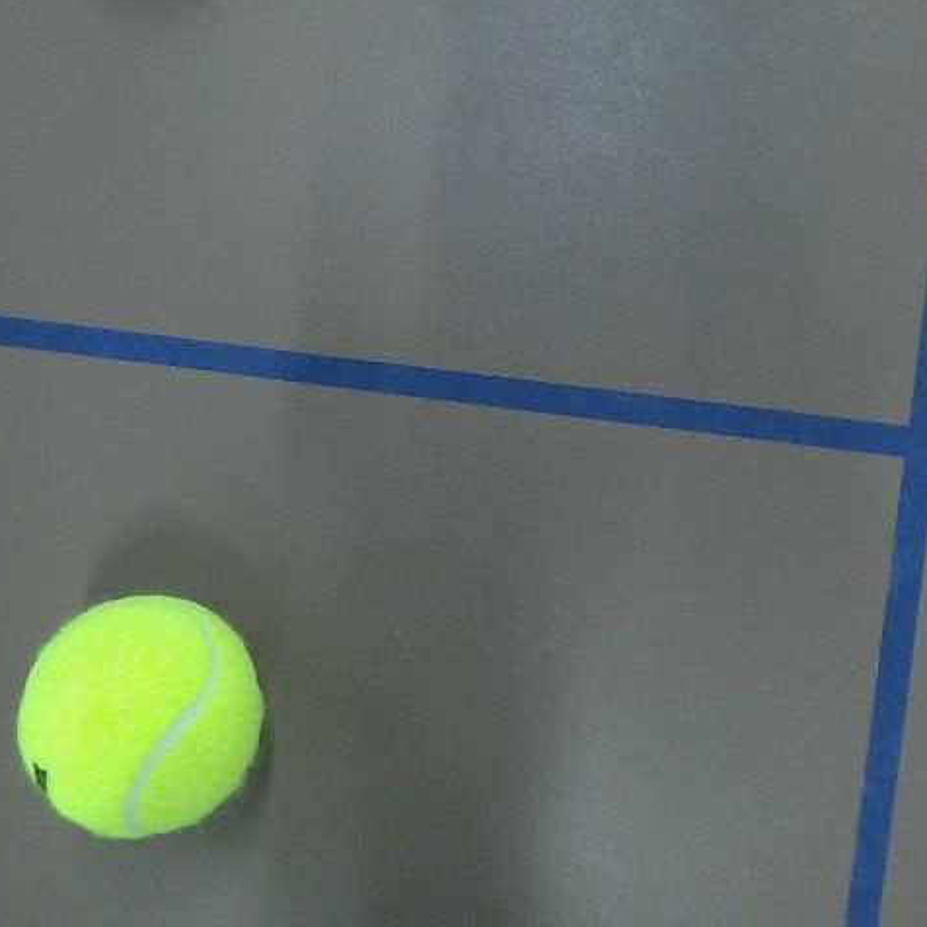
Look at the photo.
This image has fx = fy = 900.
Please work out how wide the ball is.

about 0.066 m

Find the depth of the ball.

about 0.240 m

